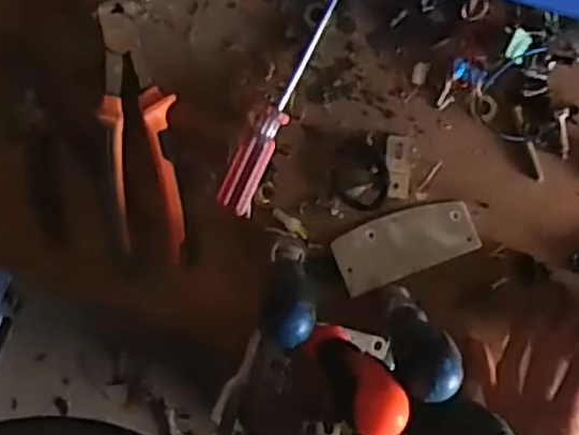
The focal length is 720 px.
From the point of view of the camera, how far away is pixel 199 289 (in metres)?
0.505

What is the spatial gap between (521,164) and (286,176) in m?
0.169

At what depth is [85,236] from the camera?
52.3 cm

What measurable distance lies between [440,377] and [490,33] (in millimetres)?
274

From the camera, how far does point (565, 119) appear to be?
0.503 meters

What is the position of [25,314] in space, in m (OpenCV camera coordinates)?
(-0.441, 0.161, 1.210)

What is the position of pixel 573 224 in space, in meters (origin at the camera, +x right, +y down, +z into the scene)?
(0.204, 0.005, 0.512)

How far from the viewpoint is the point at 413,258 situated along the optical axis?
514 millimetres

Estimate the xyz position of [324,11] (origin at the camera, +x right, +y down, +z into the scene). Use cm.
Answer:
(2.5, -14.7, 50.3)

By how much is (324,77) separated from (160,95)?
0.388ft

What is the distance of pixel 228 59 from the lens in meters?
0.510

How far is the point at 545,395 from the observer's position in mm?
472

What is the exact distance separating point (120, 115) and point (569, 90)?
1.042ft

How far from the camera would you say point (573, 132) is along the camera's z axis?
0.505 meters

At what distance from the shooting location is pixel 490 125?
0.507 metres

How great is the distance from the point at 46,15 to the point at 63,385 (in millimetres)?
885

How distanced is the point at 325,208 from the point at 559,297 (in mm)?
174

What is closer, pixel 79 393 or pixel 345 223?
pixel 345 223

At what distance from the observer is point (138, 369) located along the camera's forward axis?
48.43 inches

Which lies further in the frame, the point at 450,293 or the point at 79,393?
the point at 79,393
